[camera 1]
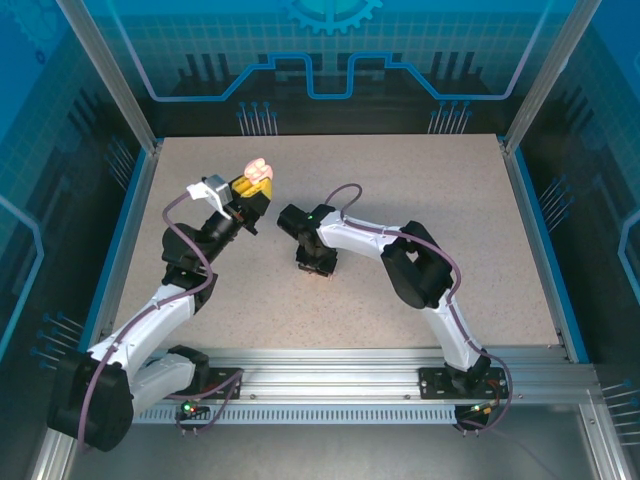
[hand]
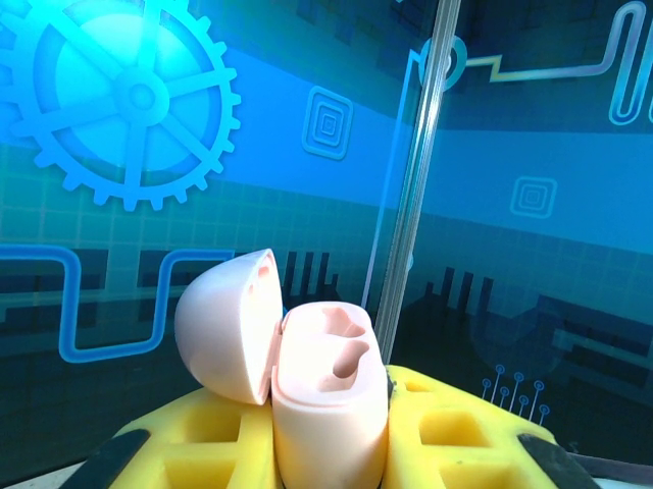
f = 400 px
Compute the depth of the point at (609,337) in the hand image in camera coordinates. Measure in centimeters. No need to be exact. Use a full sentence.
The point at (609,337) in the hand image lies at roughly 66 centimeters from the camera.
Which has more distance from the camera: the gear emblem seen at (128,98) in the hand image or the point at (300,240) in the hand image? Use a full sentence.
Between the point at (300,240) in the hand image and the gear emblem seen at (128,98) in the hand image, the one lying at greater depth is the point at (300,240) in the hand image.
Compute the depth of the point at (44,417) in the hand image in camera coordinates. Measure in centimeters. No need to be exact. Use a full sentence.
The point at (44,417) in the hand image has a depth from the camera of 49 centimeters.
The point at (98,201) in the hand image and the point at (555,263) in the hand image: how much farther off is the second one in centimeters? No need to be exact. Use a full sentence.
The point at (555,263) in the hand image is more remote from the camera than the point at (98,201) in the hand image by 23 centimeters.
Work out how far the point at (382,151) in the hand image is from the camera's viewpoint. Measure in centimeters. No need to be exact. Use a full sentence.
The camera sees the point at (382,151) in the hand image at a depth of 85 centimeters.
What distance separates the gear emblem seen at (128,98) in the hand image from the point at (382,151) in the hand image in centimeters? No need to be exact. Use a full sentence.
Measured in 3D, the distance from the gear emblem seen at (128,98) in the hand image to the point at (382,151) in the hand image is 52 centimeters.
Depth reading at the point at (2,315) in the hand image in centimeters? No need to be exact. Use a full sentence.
The camera depth at the point at (2,315) in the hand image is 44 centimeters.
